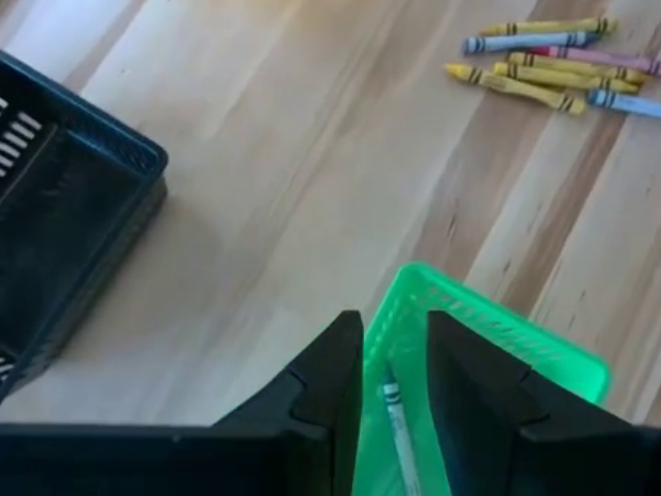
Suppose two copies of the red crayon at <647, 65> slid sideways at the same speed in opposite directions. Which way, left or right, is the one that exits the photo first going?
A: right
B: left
A
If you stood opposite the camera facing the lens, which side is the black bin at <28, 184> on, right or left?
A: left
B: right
B
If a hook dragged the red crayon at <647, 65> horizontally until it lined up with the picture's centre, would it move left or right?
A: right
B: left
B
